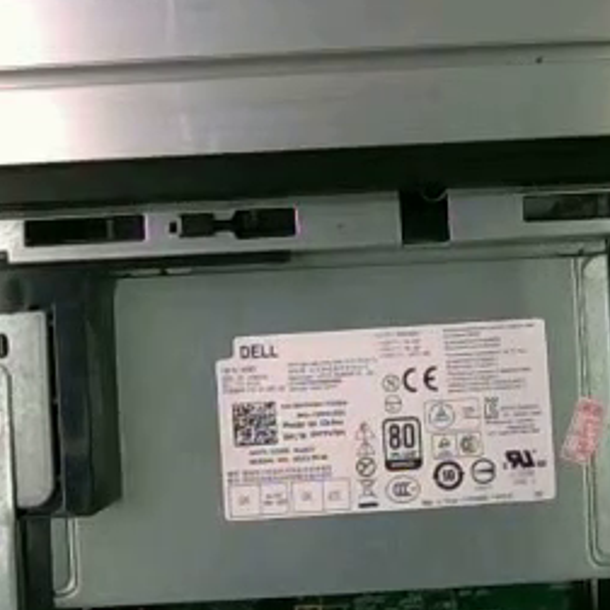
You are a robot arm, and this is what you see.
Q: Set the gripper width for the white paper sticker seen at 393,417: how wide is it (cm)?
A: I'd estimate 4.1 cm.
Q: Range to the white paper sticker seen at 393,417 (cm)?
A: Roughly 22.3 cm from the viewpoint.
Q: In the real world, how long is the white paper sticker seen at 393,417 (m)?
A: My estimate is 0.077 m.
